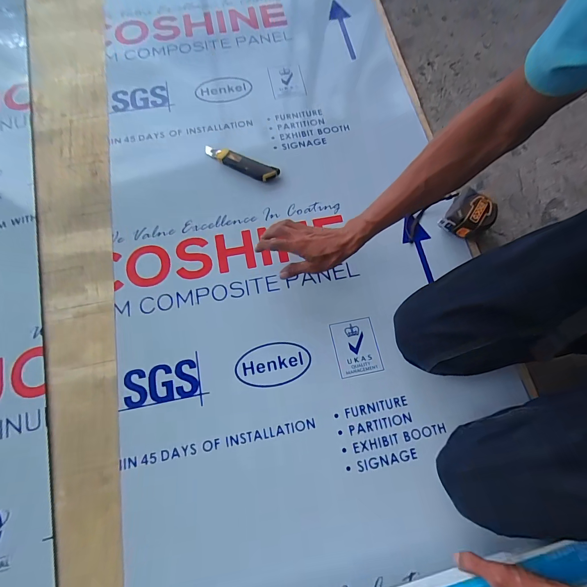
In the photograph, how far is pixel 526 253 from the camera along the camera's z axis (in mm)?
379

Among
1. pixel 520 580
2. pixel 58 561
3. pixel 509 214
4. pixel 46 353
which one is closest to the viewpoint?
pixel 520 580

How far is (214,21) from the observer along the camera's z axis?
777 mm

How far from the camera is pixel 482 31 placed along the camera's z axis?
75.9 cm

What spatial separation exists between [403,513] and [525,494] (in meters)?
0.18

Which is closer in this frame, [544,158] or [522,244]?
[522,244]

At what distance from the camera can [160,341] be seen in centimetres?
52.7

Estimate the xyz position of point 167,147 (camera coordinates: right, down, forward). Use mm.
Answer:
(-263, -306, 652)

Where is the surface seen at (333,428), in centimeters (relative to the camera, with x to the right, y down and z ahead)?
(6.4, 21.4, 49.5)

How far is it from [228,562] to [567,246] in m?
0.60

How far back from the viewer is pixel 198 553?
439mm

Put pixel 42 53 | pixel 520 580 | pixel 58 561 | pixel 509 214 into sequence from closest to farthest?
pixel 520 580
pixel 58 561
pixel 509 214
pixel 42 53

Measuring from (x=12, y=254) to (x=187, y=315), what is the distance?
344mm

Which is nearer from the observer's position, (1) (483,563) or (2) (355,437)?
(1) (483,563)

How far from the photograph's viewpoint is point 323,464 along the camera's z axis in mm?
481

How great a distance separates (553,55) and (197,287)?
52.3 cm

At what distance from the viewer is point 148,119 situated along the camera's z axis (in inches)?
25.90

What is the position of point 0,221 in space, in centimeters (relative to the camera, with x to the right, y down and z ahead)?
(-55.2, -13.6, 58.6)

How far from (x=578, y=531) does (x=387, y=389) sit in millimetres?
252

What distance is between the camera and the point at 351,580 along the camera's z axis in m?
0.44

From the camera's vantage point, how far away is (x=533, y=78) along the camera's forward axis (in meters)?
0.28

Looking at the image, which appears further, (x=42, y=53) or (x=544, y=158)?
(x=42, y=53)

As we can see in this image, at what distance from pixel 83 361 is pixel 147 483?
0.729 ft
